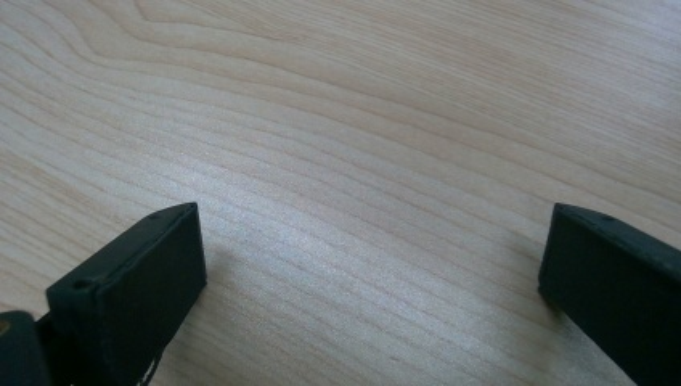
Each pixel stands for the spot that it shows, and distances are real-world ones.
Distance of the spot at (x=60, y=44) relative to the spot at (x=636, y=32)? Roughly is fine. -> They're about 0.23 metres apart.
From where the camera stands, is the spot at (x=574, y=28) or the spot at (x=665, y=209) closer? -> Looks like the spot at (x=665, y=209).
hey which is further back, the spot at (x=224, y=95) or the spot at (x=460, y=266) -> the spot at (x=224, y=95)
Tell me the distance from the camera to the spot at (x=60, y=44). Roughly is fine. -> Roughly 0.14 metres.
